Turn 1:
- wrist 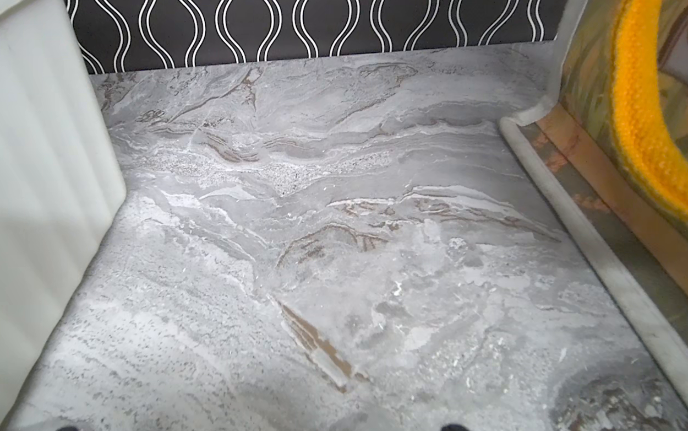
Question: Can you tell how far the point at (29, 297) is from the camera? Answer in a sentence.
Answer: From the viewpoint of this photo, the point at (29, 297) is 13.4 cm away.

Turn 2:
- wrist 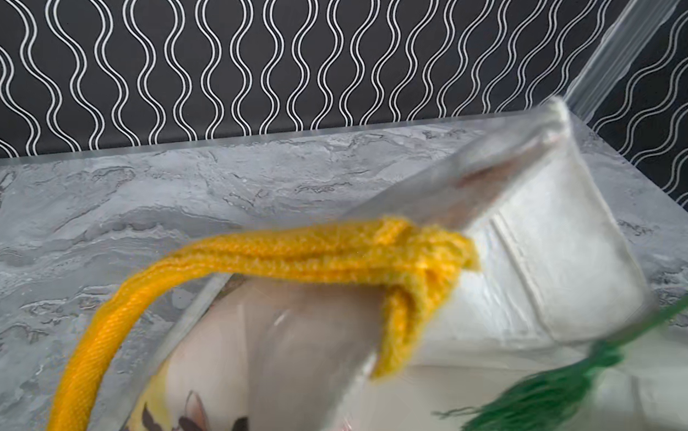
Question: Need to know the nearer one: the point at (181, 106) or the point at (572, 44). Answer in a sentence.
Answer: Looking at the point at (181, 106) and the point at (572, 44), what sits nearer the lens is the point at (181, 106).

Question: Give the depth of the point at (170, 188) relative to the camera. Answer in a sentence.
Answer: In this image, the depth of the point at (170, 188) is roughly 42.3 cm.

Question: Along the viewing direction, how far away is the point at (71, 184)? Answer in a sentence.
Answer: Looking through the camera, the point at (71, 184) is about 39.2 cm away.

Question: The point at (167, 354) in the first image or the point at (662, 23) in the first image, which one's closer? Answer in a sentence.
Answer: Of the point at (662, 23) in the first image and the point at (167, 354) in the first image, the one in front from the camera's view is the point at (167, 354) in the first image.

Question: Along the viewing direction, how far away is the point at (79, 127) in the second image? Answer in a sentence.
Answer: Measured from the camera, the point at (79, 127) in the second image is 43.3 cm away.

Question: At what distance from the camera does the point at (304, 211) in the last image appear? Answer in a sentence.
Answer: Measured from the camera, the point at (304, 211) in the last image is 44.4 cm away.

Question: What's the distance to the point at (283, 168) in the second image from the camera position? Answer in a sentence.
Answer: The distance from the camera to the point at (283, 168) in the second image is 48.6 cm.

